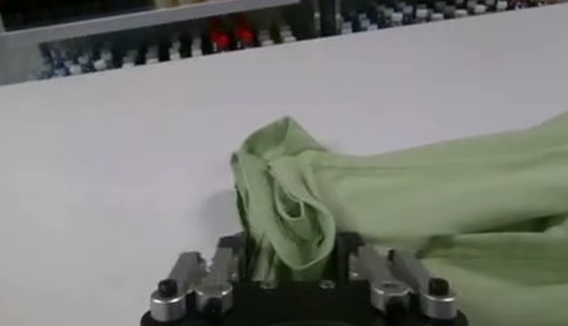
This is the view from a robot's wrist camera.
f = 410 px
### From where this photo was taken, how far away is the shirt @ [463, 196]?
25.9 centimeters

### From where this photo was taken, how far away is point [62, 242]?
27.1 centimeters

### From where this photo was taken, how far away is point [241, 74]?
47.2 centimeters

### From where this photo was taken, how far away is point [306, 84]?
43.5 centimeters

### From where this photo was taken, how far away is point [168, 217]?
28.3 centimeters

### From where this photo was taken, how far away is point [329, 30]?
118.2 centimeters

